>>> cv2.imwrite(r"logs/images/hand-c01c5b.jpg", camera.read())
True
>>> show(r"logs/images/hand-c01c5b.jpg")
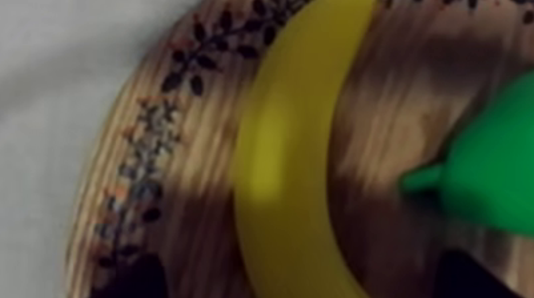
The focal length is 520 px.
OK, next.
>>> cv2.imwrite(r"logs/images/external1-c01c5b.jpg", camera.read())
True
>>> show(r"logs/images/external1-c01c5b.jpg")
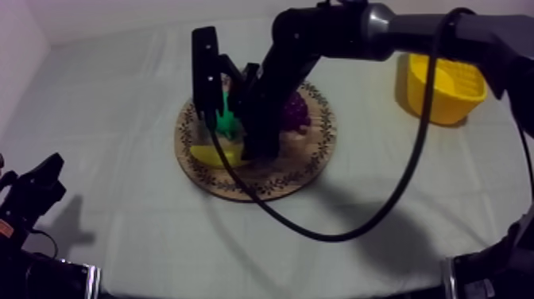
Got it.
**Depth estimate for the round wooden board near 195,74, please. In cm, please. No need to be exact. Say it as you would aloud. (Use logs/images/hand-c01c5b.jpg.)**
Nineteen centimetres

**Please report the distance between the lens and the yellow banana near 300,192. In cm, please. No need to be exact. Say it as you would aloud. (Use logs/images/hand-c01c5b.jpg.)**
Sixteen centimetres

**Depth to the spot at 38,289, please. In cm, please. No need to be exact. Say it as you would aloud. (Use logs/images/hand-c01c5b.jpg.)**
Nineteen centimetres

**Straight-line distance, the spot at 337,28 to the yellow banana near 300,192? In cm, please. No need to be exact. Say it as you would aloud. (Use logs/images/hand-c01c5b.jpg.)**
Six centimetres

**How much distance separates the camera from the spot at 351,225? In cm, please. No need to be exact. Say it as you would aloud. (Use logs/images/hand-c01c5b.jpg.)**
Twenty centimetres

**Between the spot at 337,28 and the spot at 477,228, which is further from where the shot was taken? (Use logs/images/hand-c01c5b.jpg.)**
The spot at 477,228

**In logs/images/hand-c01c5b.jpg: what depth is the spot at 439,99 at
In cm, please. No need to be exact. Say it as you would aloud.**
Twenty centimetres

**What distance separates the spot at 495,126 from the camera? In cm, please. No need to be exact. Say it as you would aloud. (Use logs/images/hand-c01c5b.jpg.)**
Sixteen centimetres

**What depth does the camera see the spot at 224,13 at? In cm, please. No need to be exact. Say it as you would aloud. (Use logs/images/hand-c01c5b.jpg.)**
Nineteen centimetres

